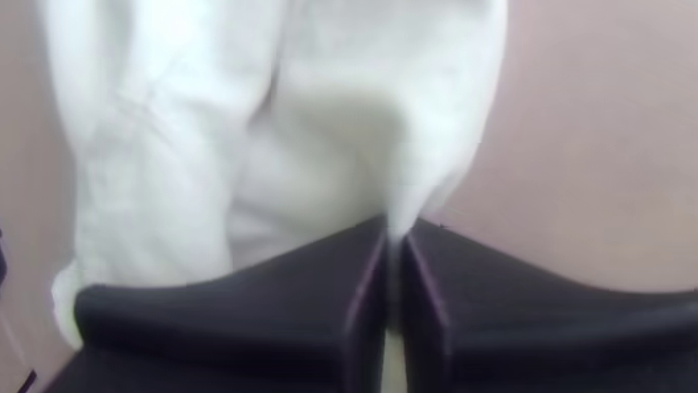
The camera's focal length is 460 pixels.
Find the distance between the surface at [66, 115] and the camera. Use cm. 13.6 cm.
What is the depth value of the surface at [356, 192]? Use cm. 11.0 cm.
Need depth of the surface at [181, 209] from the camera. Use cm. 11.8 cm.
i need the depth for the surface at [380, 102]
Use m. 0.099 m.
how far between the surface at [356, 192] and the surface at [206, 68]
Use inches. 2.1 in.
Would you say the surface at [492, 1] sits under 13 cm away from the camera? Yes.
